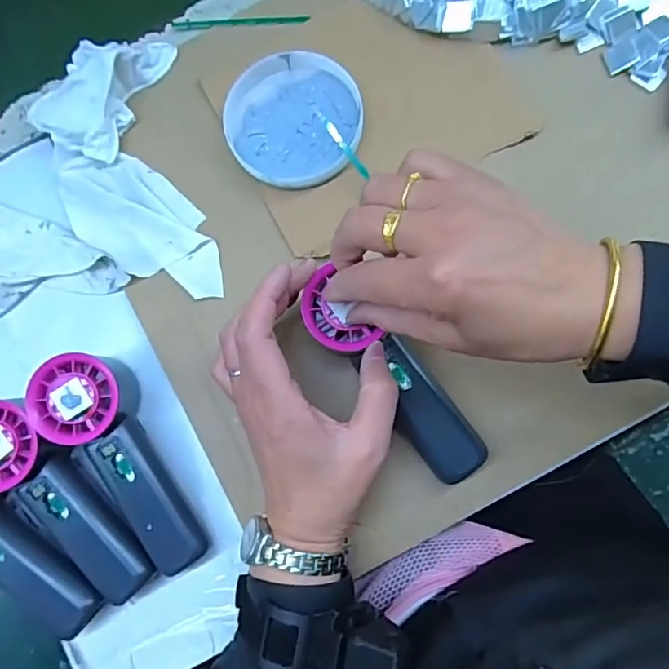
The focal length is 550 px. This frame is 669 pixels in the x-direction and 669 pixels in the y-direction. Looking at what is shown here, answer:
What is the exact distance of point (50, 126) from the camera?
0.40 m

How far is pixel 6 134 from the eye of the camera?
44.1 cm

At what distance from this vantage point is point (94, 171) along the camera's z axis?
417mm

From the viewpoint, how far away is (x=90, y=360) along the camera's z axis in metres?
0.35

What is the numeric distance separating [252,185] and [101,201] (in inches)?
4.52

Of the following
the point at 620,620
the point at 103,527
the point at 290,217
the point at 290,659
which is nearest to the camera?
the point at 620,620

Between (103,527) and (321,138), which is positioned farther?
(321,138)

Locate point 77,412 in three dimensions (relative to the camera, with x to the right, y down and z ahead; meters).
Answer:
(-0.162, 0.049, 0.343)

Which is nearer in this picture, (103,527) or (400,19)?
(103,527)

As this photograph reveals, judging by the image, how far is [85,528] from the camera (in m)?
0.35

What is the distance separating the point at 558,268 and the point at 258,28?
1.052 ft

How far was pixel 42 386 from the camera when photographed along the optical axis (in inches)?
13.54

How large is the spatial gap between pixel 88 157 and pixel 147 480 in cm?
24.8

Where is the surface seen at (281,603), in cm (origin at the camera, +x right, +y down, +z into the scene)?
(-2.9, 15.0, 30.5)

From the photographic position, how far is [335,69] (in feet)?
1.33

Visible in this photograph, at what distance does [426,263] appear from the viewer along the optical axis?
24.4cm

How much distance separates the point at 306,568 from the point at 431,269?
184mm

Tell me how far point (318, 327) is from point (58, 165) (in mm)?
251

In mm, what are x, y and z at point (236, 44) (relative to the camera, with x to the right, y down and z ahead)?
(-77, -228, 429)

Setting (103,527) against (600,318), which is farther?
(103,527)

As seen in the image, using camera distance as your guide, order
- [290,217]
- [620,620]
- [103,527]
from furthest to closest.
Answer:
[290,217]
[103,527]
[620,620]

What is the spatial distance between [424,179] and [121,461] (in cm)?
25.5

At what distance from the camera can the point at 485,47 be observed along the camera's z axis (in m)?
0.41
